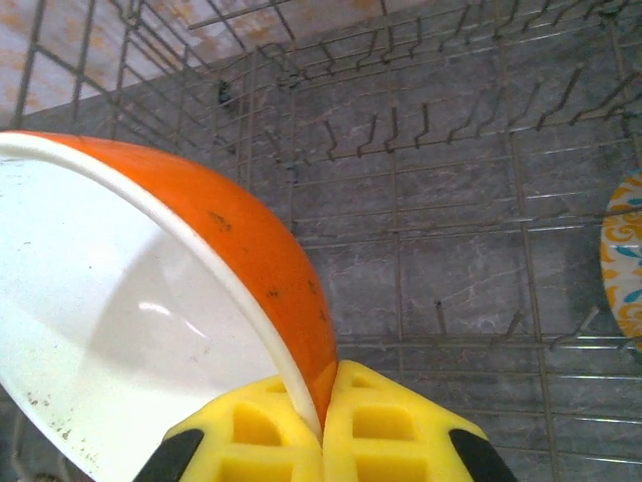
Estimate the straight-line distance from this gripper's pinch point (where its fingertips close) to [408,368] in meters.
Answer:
0.294

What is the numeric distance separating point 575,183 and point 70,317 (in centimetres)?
39.3

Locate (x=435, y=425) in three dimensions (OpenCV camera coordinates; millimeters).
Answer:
(18, 31, 64)

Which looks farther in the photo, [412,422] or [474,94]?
[474,94]

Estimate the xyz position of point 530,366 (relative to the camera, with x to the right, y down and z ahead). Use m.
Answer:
(0.175, 0.109, 0.331)

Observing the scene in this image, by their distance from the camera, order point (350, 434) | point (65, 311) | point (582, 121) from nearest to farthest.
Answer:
1. point (350, 434)
2. point (65, 311)
3. point (582, 121)

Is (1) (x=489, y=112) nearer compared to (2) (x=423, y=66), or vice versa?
(1) (x=489, y=112)

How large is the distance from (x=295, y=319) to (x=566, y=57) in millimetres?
443

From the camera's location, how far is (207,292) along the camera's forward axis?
0.442 feet

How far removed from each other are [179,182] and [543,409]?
1.172ft

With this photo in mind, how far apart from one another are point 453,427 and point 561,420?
1.064 ft

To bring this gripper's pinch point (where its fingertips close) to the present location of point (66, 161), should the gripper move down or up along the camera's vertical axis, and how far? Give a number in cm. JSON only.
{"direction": "up", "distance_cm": 4.8}

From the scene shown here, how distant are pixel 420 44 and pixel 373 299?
0.965ft

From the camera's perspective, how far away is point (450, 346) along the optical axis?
356 millimetres

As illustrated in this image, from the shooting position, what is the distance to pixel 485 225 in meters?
0.368

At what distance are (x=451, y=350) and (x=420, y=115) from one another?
245mm

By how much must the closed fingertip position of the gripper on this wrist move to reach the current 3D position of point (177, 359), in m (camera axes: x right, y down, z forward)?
(-0.055, 0.010, 0.050)

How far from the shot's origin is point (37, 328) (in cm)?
12.8

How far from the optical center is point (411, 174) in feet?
1.347

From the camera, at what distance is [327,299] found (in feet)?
1.336

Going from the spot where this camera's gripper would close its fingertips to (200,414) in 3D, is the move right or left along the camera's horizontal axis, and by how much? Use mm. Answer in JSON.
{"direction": "left", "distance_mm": 22}

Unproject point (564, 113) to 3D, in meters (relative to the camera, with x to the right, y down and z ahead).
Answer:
(0.230, -0.119, 0.374)

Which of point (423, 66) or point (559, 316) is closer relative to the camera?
point (559, 316)

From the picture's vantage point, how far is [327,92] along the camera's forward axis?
0.472 metres

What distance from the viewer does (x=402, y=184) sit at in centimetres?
41.1

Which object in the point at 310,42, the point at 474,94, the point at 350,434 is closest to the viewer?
the point at 350,434

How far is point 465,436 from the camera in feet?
0.202
